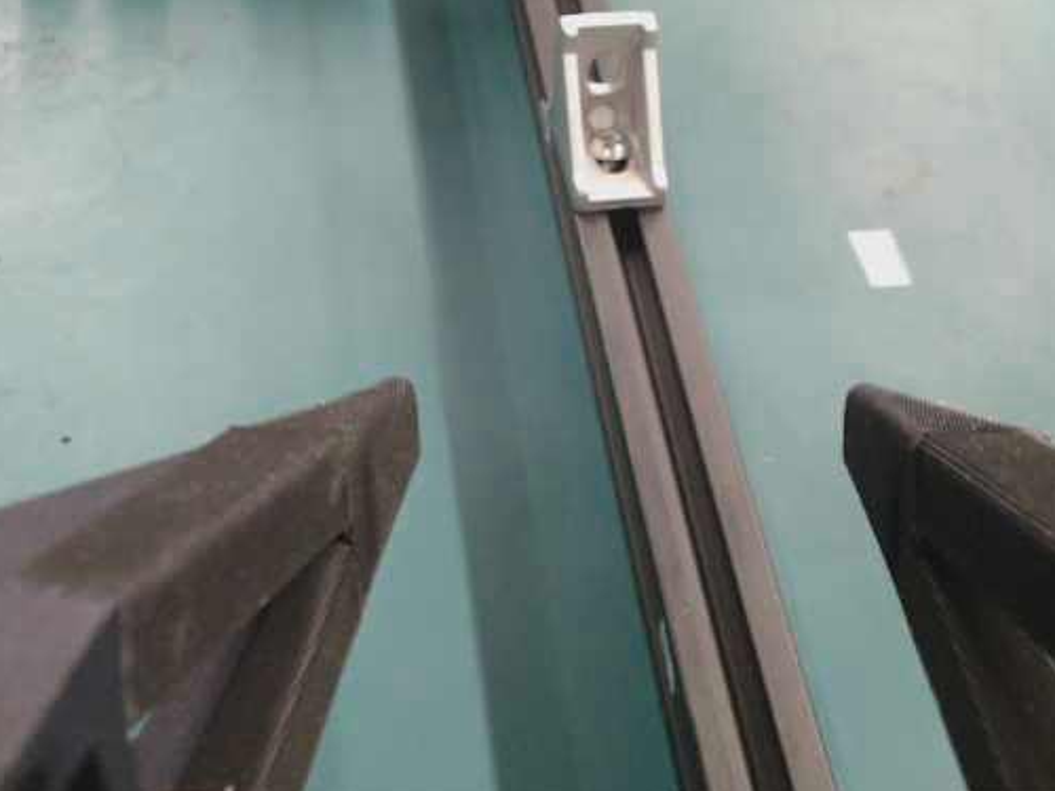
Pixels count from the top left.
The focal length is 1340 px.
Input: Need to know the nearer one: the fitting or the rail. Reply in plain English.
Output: In the depth comparison of the fitting and the rail, the closer one is the rail.
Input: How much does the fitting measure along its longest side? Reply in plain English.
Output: The length of the fitting is about 3.8 centimetres.
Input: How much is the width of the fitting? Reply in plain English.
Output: The width of the fitting is 1.9 centimetres.
